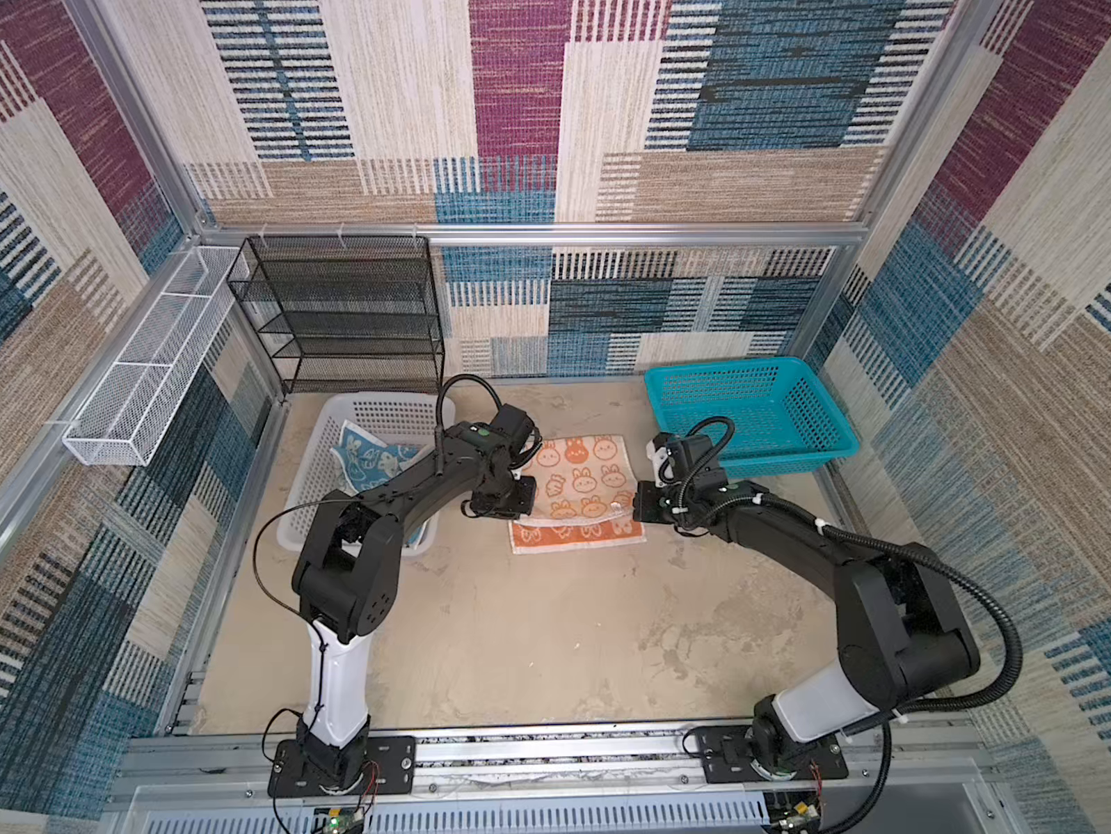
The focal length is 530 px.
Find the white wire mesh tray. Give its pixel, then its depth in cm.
(196, 294), 90.4 cm
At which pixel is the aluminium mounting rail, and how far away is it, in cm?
(491, 783), 73.7 cm
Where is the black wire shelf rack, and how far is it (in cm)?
(338, 313), 112.3 cm
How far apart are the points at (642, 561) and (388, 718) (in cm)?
49.1
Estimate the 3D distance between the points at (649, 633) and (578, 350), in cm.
62.7
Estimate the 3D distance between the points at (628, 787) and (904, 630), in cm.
46.0
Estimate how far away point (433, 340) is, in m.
1.122
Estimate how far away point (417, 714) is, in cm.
79.5
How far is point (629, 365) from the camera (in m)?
1.251
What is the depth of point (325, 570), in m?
0.534
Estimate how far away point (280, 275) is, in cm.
104.2
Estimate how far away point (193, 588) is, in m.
0.933
